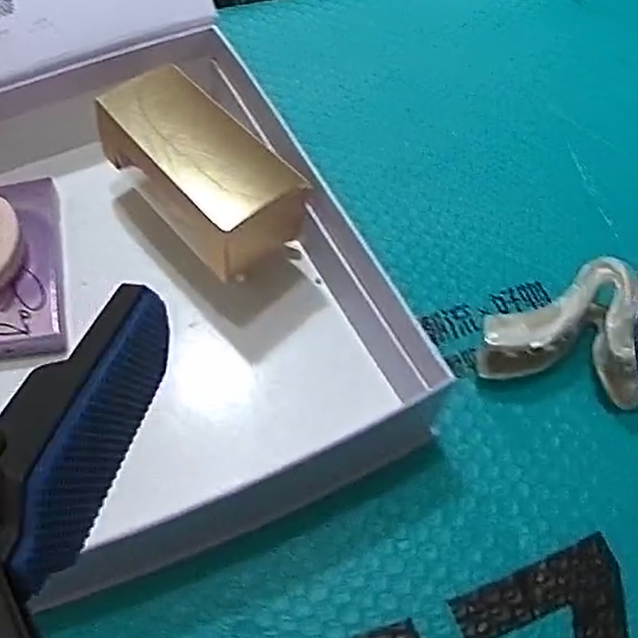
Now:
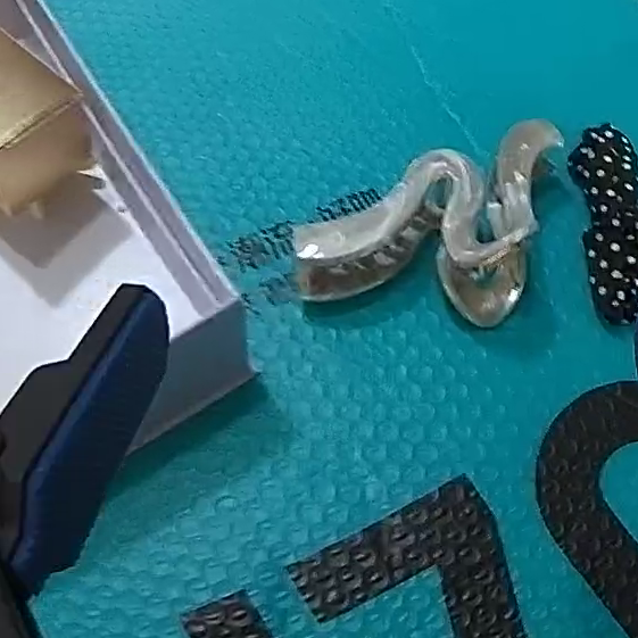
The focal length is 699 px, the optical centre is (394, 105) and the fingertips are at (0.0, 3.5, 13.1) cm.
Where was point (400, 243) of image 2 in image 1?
[567, 336]
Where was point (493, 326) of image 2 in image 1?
[633, 410]
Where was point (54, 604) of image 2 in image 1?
[236, 624]
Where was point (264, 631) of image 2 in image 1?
out of view
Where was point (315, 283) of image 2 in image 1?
[491, 364]
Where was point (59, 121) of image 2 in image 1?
[284, 204]
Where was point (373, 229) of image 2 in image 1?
[550, 323]
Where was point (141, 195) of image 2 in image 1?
[352, 275]
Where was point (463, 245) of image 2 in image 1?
[623, 342]
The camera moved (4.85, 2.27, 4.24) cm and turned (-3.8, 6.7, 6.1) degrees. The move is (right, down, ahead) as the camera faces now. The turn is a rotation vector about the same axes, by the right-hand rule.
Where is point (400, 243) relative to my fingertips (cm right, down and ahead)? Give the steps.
Match in image 1: (567, 336)
Lens distortion: too large to triangulate
Depth ~ 26.4 cm
Right of the camera = (x - centre x) * depth / focal length = (400 - 394) * 26.4 / 699 = 0.2 cm
Down from the camera = (y - centre y) * depth / focal length = (243 - 105) * 26.4 / 699 = 5.2 cm
Offset = (right, down, depth) - fingertips = (0.2, 5.2, 26.4) - (0.0, 3.5, 13.1) = (0.2, 1.7, 13.3) cm
Would the fingertips close on that exact spot? no
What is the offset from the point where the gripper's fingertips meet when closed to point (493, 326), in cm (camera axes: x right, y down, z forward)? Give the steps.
Match in image 1: (633, 410)
Lens distortion: too large to triangulate
Depth ~ 26.1 cm
Right of the camera ~ 3.8 cm
Down from the camera ~ 8.6 cm
Offset = (right, down, depth) - fingertips = (3.8, 8.6, 26.1) - (0.0, 3.5, 13.1) = (3.8, 5.1, 13.0) cm
Would the fingertips close on that exact spot? no
